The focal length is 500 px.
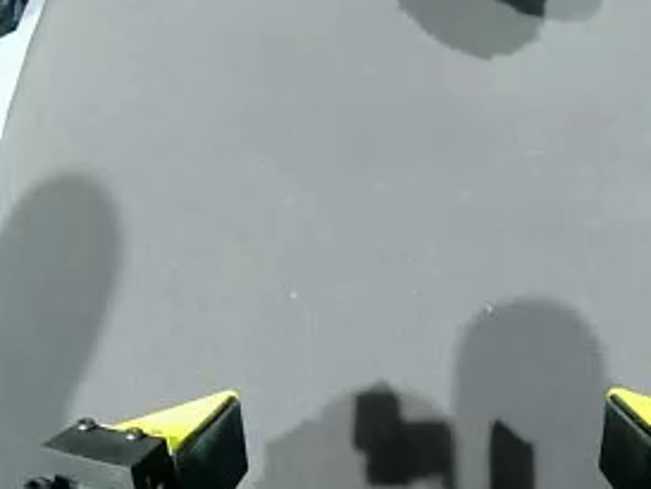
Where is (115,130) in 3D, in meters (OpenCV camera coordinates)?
(-0.149, -0.076, 0.327)

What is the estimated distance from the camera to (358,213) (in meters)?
0.267

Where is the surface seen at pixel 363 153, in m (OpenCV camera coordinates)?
(0.021, -0.050, 0.278)

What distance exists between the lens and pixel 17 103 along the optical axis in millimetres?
368

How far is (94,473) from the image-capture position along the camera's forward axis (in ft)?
0.223

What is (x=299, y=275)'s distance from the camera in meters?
0.264

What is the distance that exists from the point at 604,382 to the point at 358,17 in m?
0.266

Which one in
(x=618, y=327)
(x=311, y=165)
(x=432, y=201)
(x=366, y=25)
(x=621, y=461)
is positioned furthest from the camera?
(x=366, y=25)

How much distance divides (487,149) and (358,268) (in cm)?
9.6

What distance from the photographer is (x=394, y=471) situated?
8.80 inches

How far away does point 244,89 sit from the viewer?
311 mm

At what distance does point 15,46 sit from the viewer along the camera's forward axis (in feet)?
1.334

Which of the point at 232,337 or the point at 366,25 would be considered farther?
the point at 366,25

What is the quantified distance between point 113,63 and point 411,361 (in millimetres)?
305

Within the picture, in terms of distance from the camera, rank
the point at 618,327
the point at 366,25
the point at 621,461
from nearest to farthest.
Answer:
the point at 621,461 → the point at 618,327 → the point at 366,25

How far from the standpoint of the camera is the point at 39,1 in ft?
1.389

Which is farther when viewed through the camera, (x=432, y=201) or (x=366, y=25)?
(x=366, y=25)

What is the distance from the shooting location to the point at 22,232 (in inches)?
12.61

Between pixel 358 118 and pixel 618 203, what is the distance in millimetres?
155

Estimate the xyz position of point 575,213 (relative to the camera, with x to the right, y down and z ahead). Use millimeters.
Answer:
(130, -16, 241)

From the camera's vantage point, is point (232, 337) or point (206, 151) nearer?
point (232, 337)

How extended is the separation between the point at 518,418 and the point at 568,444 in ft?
0.094

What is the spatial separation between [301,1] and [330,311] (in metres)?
0.217
